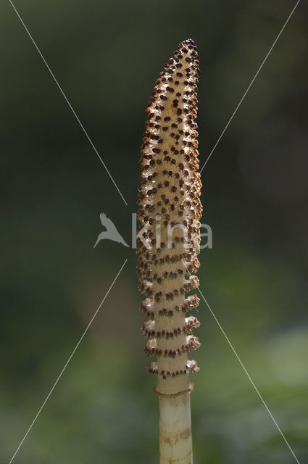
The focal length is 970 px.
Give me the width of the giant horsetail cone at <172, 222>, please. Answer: 0.011 metres.
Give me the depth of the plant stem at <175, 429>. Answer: 0.202 metres.
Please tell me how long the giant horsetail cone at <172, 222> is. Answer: 0.069 metres.
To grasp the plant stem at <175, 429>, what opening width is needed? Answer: 0.007 metres.
